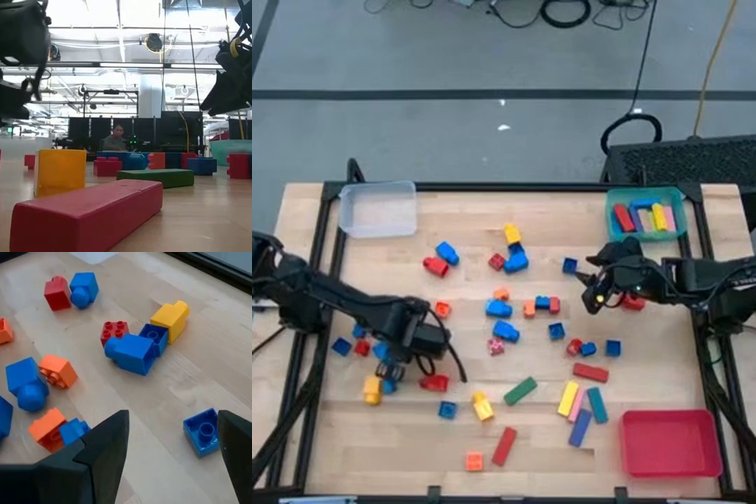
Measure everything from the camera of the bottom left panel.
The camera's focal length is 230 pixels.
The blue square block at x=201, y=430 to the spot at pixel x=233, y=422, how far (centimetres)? 12.3 centimeters.
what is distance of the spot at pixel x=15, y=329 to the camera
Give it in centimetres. 37.3 centimeters.
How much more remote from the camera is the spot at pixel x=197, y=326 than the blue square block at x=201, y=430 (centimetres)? 10.6 centimeters.
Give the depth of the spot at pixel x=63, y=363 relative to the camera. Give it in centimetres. 26.6 centimeters.
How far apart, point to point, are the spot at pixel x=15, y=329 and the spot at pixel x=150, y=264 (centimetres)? 26.2 centimeters.
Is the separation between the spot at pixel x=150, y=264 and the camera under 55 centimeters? Yes.
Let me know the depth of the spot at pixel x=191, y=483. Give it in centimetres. 19.3 centimeters.
